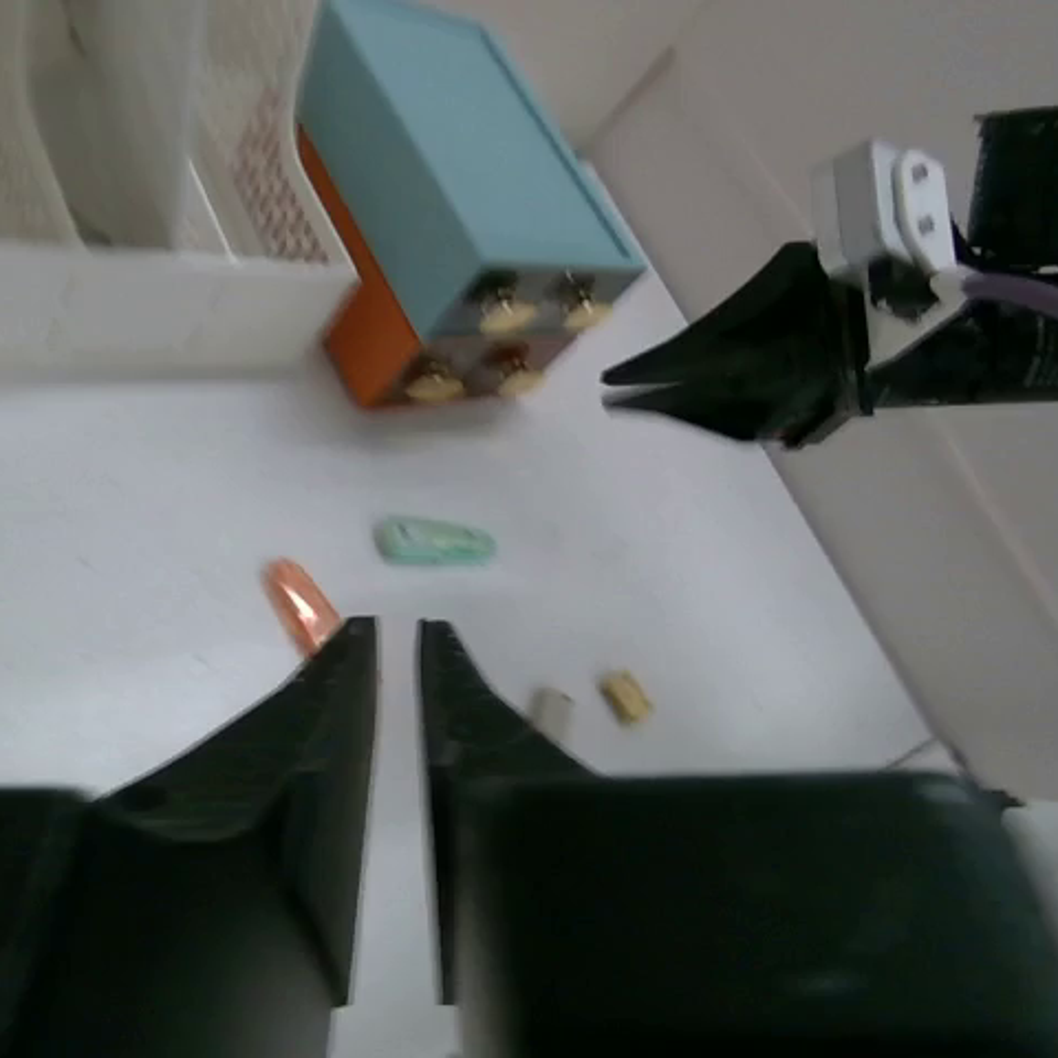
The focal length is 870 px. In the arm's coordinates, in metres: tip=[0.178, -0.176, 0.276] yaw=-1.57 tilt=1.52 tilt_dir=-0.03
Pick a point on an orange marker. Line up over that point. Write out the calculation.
Orange marker: pixel (309, 616)
Spot straight below the gripper: (50, 926)
Error right in the image ≈ 0.094 m
Error up in the image ≈ 0.164 m
Image right, in the arm's axes = (cos(yaw), sin(yaw)) = (cos(-1.57), sin(-1.57)) = (0.001, -1.000)
Image up, in the arm's axes = (-sin(yaw), cos(yaw)) = (1.000, 0.001)
Move = error right · image right + error up · image up = 0.094 · (0.001, -1.000) + 0.164 · (1.000, 0.001) = (0.164, -0.094) m
New position = tip + move = (0.178, -0.176) + (0.164, -0.094) = (0.342, -0.270) m
Length of the move = √(0.164² + (-0.094)²) = 0.189 m
Already lined up (within 0.02 m)? 0.189 ≥ 0.02, so no
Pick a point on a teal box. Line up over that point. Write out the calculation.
Teal box: pixel (459, 181)
Spot straight below the gripper: (50, 926)
Error right in the image ≈ 0.102 m
Error up in the image ≈ 0.383 m
Image right, in the arm's axes = (cos(yaw), sin(yaw)) = (cos(-1.57), sin(-1.57)) = (0.001, -1.000)
Image up, in the arm's axes = (-sin(yaw), cos(yaw)) = (1.000, 0.001)
Move = error right · image right + error up · image up = 0.102 · (0.001, -1.000) + 0.383 · (1.000, 0.001) = (0.383, -0.102) m
New position = tip + move = (0.178, -0.176) + (0.383, -0.102) = (0.561, -0.278) m
Length of the move = √(0.383² + (-0.102)²) = 0.396 m
Already lined up (within 0.02 m)? 0.396 ≥ 0.02, so no
